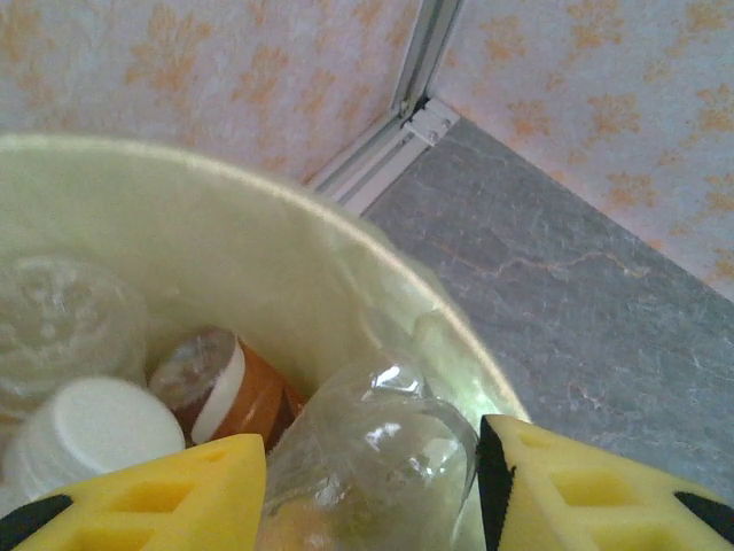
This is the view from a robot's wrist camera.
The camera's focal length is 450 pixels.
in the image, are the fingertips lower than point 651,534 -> No.
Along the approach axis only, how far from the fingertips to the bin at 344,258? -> 6.0 centimetres more.
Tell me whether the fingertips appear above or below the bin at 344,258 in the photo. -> The fingertips appear below the bin at 344,258 in the photo.
